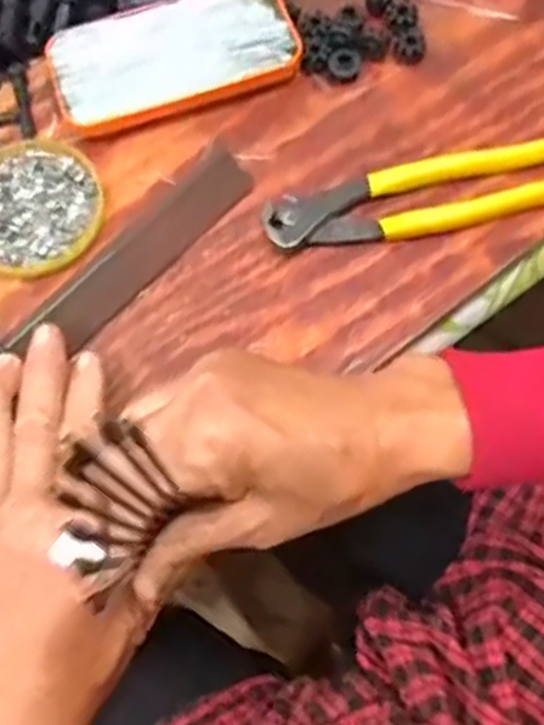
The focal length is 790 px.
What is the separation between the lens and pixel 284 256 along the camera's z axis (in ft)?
1.398

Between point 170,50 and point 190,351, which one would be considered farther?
point 170,50

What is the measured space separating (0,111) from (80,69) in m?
0.060

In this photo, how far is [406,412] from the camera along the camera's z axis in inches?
12.30

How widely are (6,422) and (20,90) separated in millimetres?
231

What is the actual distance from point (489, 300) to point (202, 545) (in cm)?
22.2

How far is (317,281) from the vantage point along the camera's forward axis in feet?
1.382

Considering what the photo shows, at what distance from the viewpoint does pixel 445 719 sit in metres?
0.422

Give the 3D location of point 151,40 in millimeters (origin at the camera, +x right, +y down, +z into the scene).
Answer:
(-73, -194, 468)

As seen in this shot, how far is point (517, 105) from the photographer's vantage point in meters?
0.462

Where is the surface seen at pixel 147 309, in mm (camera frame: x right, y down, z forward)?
(-67, -29, 419)

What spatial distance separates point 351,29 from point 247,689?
0.424 m

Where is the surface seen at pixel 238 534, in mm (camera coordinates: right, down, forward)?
(-13, 68, 313)

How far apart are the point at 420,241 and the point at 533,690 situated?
27.1cm

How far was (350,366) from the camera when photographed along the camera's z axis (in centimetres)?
40.6

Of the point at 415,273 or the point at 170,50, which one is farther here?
the point at 170,50

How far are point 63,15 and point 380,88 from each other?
0.202m

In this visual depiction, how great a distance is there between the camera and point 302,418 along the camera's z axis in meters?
0.303

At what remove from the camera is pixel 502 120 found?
0.460m

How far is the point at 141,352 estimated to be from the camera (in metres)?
0.410

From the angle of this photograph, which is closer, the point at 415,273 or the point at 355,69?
the point at 415,273
